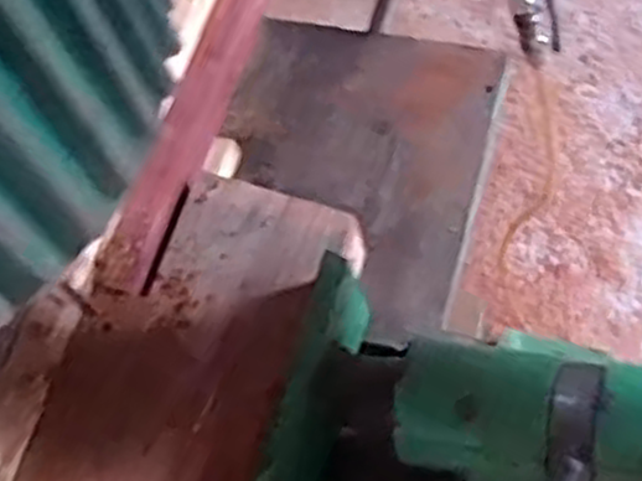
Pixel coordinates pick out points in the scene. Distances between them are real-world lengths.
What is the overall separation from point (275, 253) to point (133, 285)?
2.99 inches

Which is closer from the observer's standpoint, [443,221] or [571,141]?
[443,221]

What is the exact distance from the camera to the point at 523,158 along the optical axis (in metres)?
1.523

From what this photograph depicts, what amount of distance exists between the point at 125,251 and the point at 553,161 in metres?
1.096

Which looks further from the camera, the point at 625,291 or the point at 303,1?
the point at 303,1

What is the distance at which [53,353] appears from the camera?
0.514m

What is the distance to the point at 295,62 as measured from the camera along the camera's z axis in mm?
643

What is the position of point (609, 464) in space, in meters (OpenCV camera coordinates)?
(0.120, 0.094, 0.400)

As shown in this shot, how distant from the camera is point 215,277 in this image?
1.724 feet

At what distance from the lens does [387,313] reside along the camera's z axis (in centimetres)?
54.7

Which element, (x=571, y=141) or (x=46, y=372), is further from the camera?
(x=571, y=141)

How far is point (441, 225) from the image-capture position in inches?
22.34

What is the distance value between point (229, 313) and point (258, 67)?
0.193 m

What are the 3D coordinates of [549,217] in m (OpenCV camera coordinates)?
(0.351, -0.035, 1.463)

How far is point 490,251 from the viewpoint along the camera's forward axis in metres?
1.477

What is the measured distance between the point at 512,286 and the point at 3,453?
1.044 meters

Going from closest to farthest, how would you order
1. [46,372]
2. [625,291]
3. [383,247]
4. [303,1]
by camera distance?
[46,372], [383,247], [625,291], [303,1]

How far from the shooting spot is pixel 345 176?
593 mm

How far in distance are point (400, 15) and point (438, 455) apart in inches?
54.20

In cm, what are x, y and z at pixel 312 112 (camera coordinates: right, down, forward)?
(-0.5, -8.3, 62.7)

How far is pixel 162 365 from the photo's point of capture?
0.525 meters

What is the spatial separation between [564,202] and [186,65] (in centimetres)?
102.3

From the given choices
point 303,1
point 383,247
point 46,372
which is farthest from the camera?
point 303,1
